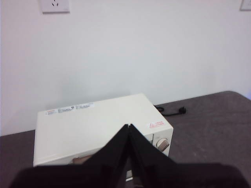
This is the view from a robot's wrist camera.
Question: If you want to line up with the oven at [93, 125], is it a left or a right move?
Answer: left

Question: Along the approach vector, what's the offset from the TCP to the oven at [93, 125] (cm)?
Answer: 33.4 cm

